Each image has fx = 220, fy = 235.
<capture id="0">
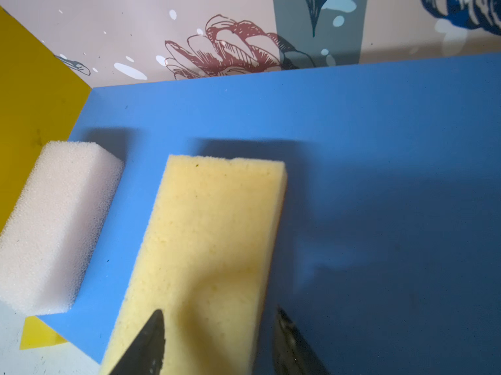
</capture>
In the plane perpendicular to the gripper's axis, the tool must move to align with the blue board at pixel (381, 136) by 9 centimetres right and 6 centimetres up.
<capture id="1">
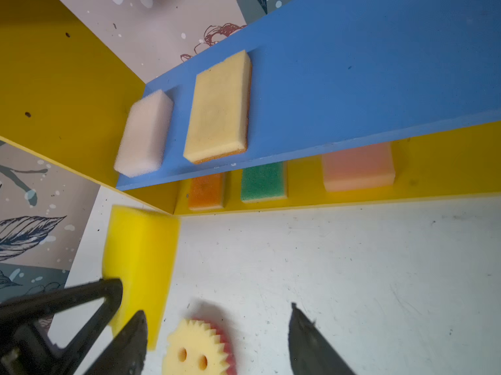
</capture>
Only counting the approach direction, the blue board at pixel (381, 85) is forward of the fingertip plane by 13 centimetres.
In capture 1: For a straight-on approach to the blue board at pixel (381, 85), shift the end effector 13 centimetres right and 8 centimetres up.
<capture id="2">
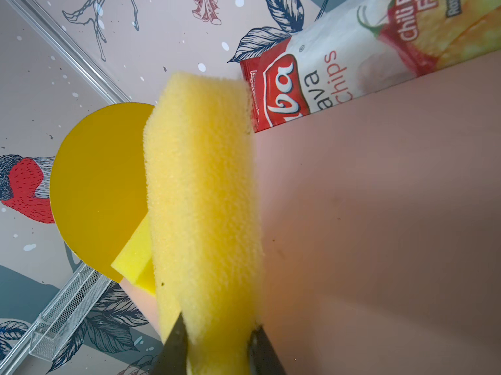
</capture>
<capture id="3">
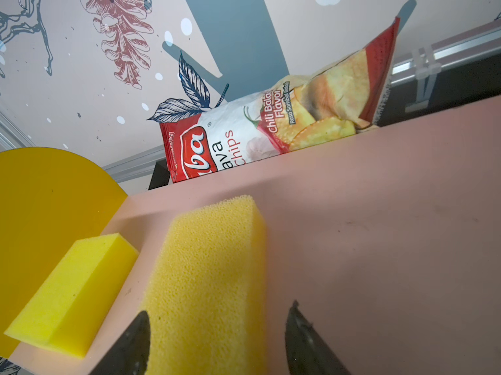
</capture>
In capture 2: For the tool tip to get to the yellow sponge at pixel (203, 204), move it 0 centimetres left, 5 centimetres up and 0 centimetres forward.
